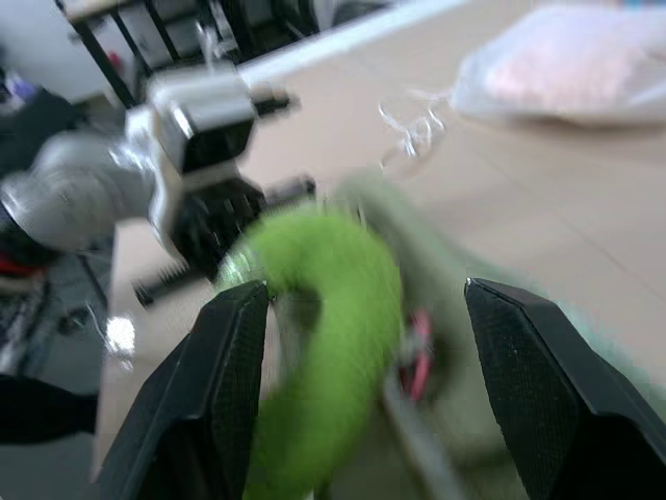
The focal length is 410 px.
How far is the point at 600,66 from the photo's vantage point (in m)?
0.363

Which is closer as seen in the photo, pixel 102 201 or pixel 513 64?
pixel 102 201

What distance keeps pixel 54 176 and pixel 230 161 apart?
0.383 feet

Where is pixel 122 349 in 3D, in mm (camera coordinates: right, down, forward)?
(-172, 84, 345)

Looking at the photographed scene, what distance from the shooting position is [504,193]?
1.183 ft

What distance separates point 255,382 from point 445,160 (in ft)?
1.219

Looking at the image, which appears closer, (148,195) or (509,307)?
(509,307)

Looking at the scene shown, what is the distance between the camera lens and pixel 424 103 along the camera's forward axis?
505 mm

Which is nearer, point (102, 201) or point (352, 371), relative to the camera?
point (352, 371)

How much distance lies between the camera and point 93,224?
0.273 meters

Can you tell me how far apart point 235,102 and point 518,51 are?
13.63 inches

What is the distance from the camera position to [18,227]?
257 mm

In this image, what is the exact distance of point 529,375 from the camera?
0.071 m

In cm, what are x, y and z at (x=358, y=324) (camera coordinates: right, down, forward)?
(0.8, 1.8, 10.1)

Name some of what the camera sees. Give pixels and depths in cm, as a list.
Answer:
- keychain [334,334]: 10.0 cm

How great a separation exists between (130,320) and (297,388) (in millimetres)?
322

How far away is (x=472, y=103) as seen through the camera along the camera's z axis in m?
0.452

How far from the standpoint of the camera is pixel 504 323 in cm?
8.1
